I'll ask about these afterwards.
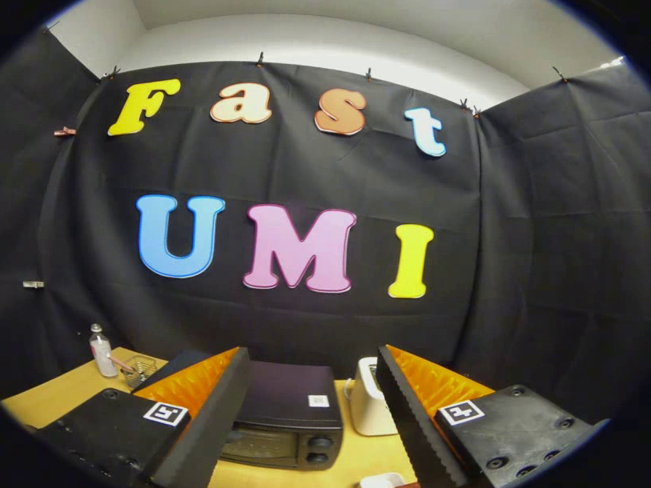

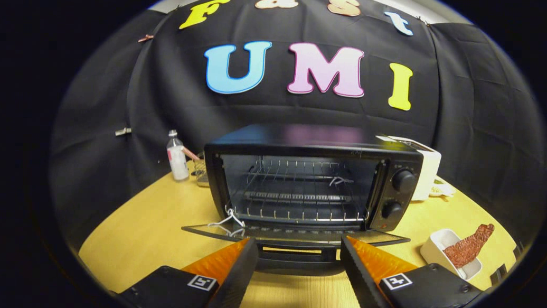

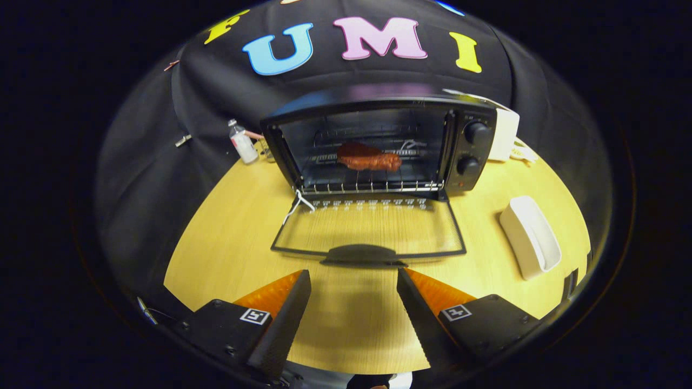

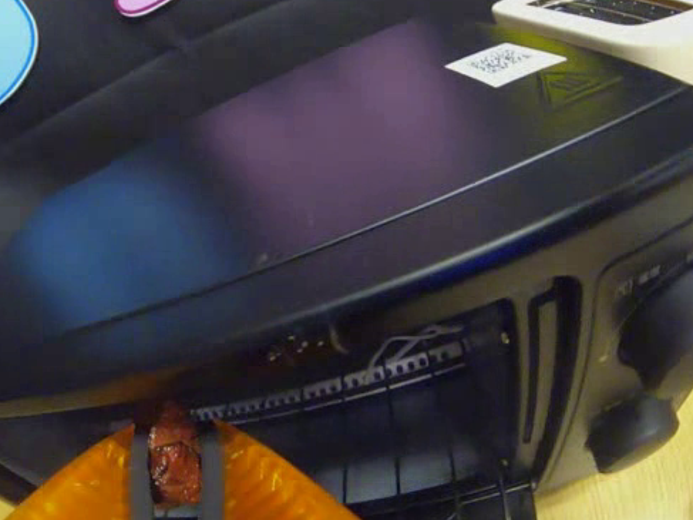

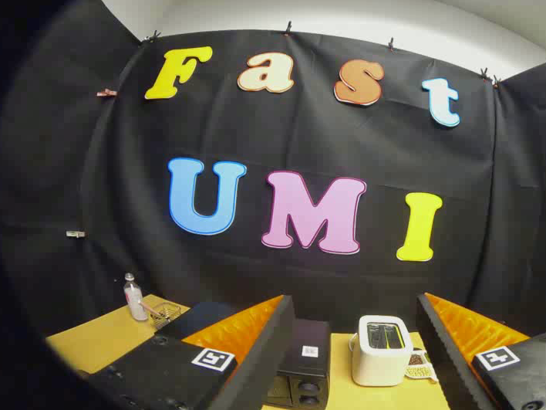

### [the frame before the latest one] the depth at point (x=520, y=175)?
3.5 inches

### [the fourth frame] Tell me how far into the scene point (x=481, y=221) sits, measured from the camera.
3.4 inches

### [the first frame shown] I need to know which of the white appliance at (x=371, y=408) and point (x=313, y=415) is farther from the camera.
The white appliance at (x=371, y=408)

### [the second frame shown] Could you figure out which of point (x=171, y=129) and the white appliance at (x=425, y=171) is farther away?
Point (x=171, y=129)

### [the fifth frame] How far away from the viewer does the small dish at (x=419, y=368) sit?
17.7 inches

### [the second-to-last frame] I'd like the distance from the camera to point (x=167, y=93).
21.9 inches

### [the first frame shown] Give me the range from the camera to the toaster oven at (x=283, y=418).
11.4 inches

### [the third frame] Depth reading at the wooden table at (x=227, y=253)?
11.1 inches

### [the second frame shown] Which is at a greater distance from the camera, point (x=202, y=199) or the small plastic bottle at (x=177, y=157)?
The small plastic bottle at (x=177, y=157)

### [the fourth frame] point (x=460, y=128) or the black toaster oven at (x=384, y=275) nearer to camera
The black toaster oven at (x=384, y=275)

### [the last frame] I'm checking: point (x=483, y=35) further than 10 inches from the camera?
Yes

